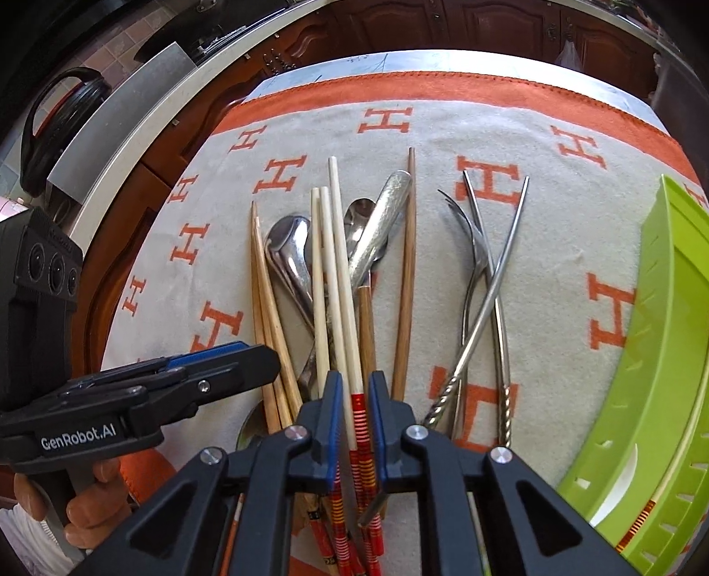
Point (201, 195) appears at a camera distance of 27 cm.
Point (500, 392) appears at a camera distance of 11 cm.
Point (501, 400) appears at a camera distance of 11 cm.
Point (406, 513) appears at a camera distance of 10 cm.
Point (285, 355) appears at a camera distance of 14 cm.
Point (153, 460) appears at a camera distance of 16 cm.
